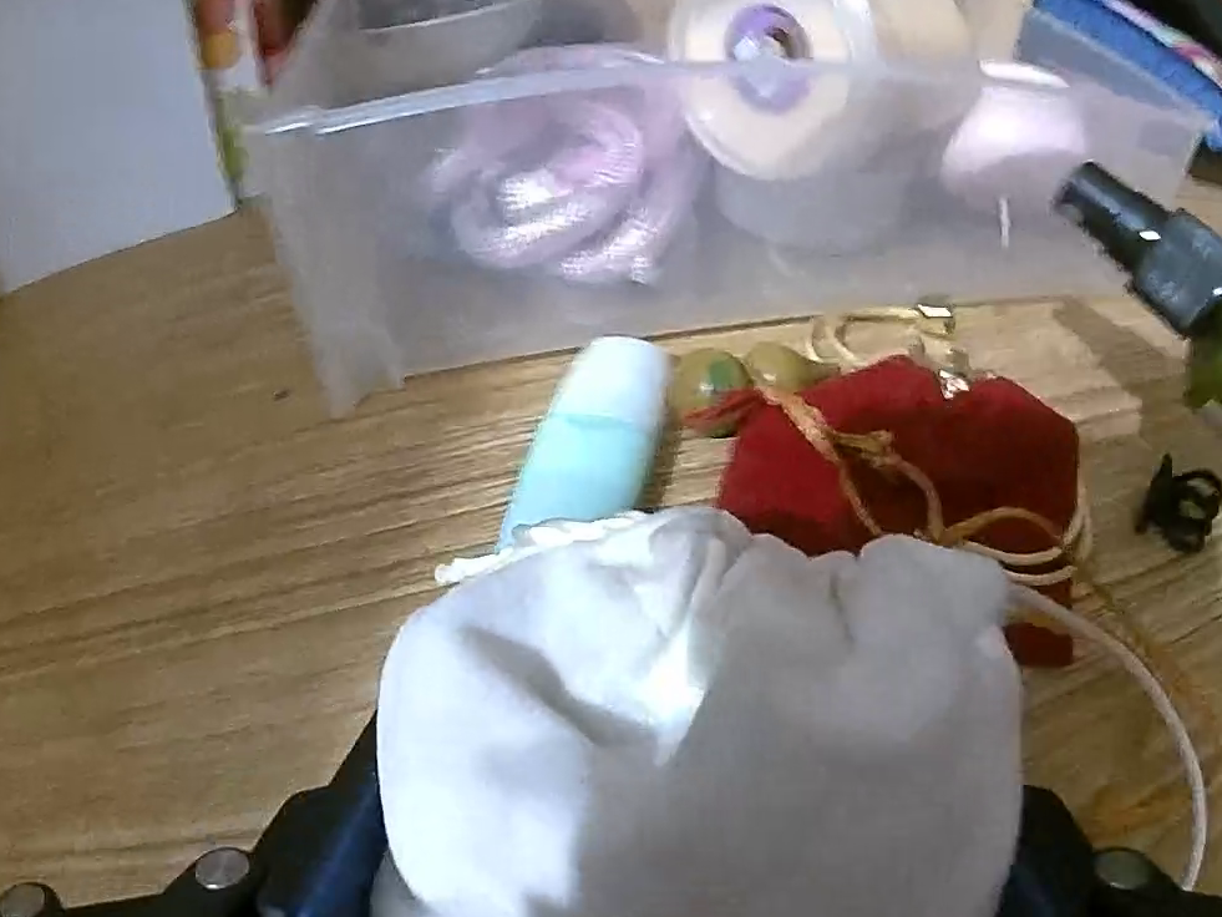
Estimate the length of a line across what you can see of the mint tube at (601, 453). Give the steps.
Real size ≈ 2.6 cm
Opposite edges: (536, 430), (650, 471)
Size in pixels = √((650 - 536)² + (471 - 430)²) = 121 px
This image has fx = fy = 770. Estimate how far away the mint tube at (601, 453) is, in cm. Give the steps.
Distance from the camera = focal length · real size / size in pixels = 770 · 2.6 / 121 = 16.5 cm
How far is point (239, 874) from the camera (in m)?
0.069
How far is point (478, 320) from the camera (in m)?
0.173
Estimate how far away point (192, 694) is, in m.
0.129
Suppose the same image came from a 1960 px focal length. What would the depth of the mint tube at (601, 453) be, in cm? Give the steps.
Distance from the camera = focal length · real size / size in pixels = 1960 · 2.6 / 121 = 42.1 cm
